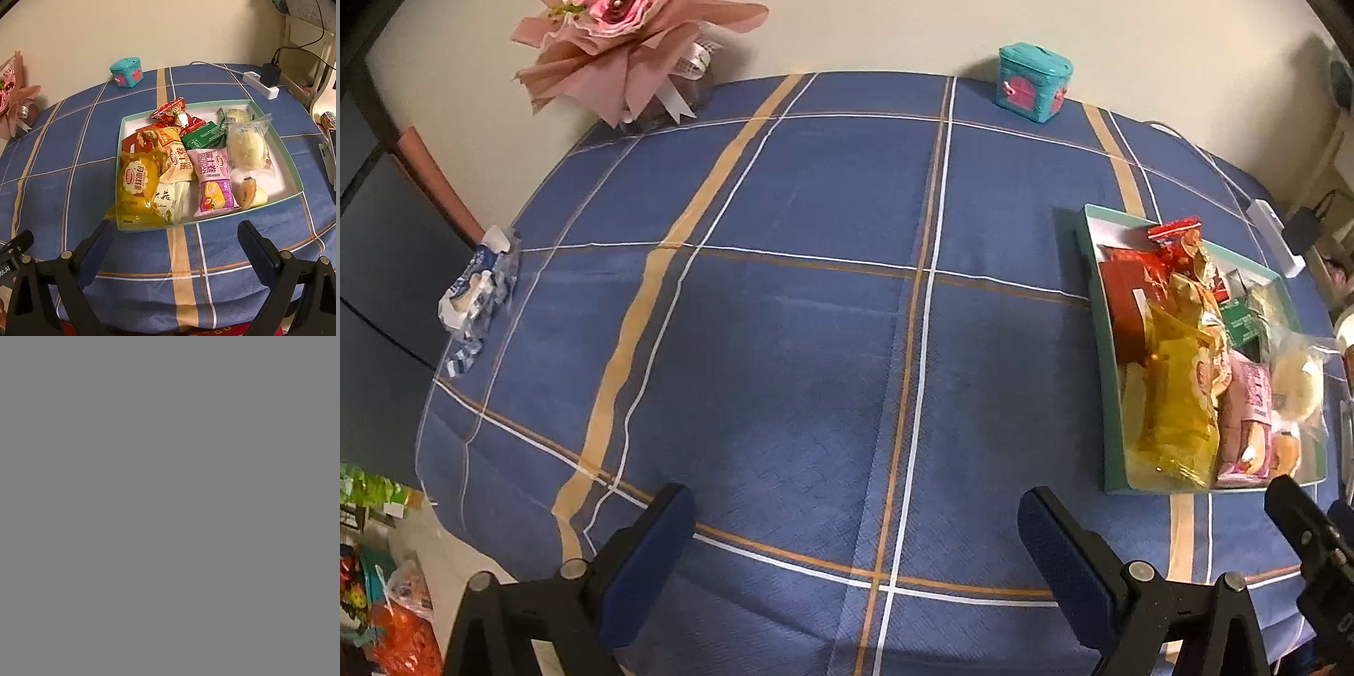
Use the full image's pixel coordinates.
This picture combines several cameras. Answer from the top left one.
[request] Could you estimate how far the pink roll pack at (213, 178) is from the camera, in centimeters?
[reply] about 20.6 cm
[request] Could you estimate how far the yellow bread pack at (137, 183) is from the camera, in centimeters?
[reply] about 18.5 cm
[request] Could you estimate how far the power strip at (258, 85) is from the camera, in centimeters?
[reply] about 35.3 cm
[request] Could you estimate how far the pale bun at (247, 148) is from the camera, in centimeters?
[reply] about 18.4 cm
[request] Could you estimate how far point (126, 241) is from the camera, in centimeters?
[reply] about 21.5 cm
